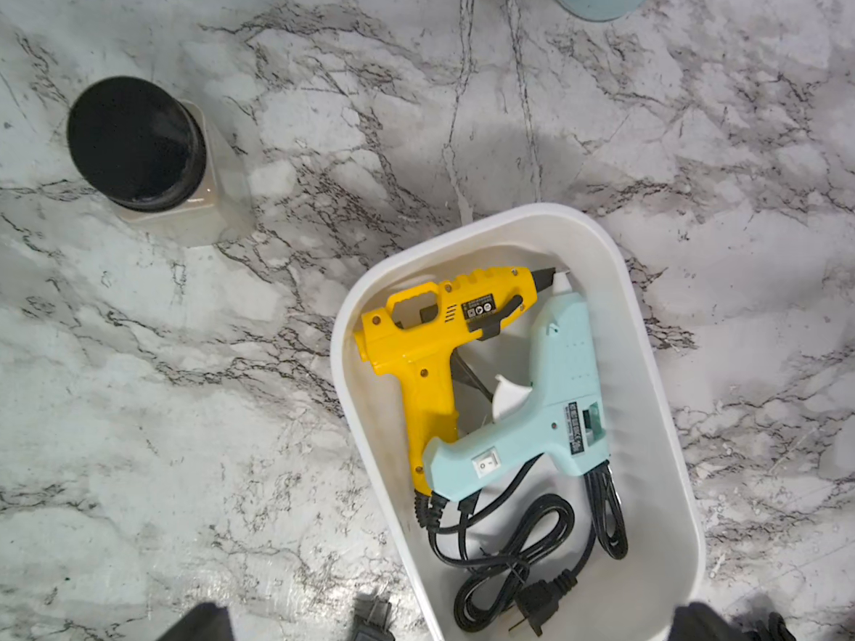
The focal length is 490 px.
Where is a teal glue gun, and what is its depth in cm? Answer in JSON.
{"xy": [550, 422], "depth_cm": 27.1}
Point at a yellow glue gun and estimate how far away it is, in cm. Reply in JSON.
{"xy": [482, 300], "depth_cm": 25.5}
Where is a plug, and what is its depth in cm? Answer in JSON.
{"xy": [536, 600], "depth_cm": 30.3}
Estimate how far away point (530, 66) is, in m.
0.303
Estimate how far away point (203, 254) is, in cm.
27.7
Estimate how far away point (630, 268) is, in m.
0.327
